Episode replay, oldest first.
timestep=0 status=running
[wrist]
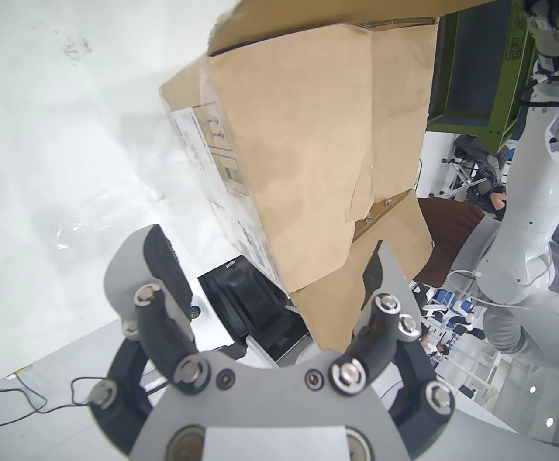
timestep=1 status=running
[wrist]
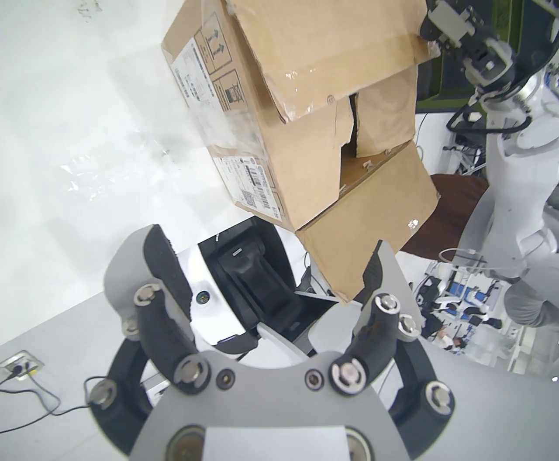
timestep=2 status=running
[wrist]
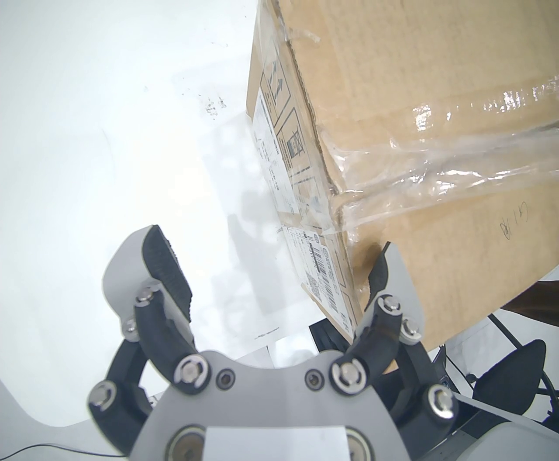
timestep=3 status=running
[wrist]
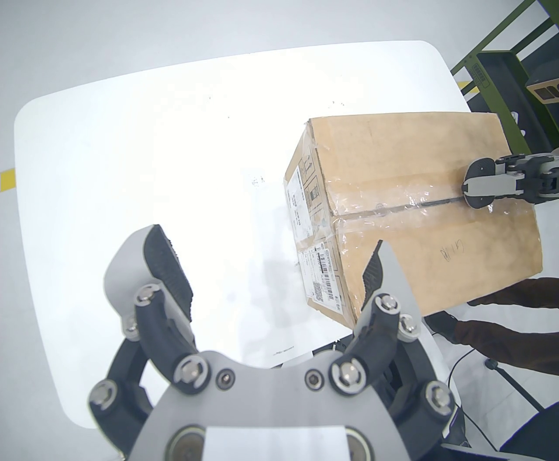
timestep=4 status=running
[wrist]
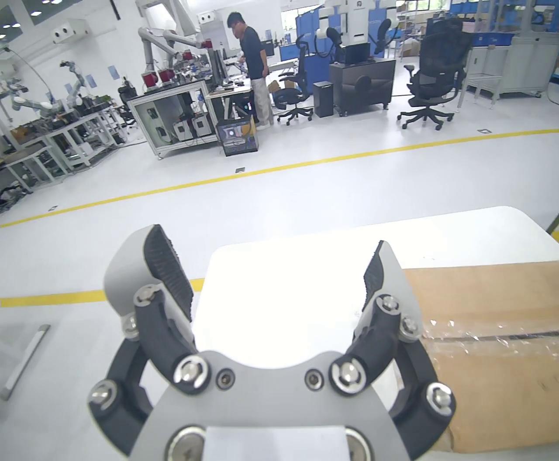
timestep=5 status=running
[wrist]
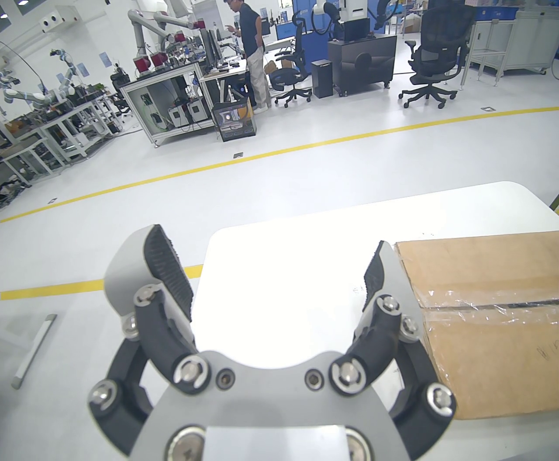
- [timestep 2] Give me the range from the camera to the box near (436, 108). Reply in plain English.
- The distance from the camera to the box near (436, 108) comes out to 115 mm.
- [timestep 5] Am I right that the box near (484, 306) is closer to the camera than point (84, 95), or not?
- yep
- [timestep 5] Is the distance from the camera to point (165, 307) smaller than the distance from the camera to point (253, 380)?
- nope
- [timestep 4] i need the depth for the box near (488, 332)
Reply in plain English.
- Looking through the camera, the box near (488, 332) is about 259 mm away.
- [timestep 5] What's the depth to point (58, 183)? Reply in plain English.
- Relative to the camera, point (58, 183) sits at a depth of 3161 mm.
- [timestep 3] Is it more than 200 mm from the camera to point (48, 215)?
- yep
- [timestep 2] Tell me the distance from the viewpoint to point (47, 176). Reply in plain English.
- Point (47, 176) lies at roughly 217 mm from the camera.
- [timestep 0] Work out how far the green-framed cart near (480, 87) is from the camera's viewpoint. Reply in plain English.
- From where the picture was taken, the green-framed cart near (480, 87) is about 873 mm away.
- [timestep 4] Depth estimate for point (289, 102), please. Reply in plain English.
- Point (289, 102) is at a depth of 3360 mm.
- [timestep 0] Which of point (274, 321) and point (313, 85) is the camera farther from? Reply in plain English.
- Of point (274, 321) and point (313, 85), the more remote from the camera is point (274, 321).
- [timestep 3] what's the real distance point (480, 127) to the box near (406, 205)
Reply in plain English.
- From point (480, 127) to the box near (406, 205) it is 189 mm.
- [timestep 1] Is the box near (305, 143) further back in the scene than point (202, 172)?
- nope
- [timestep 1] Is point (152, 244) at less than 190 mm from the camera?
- yep
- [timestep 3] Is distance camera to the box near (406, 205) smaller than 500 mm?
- yep
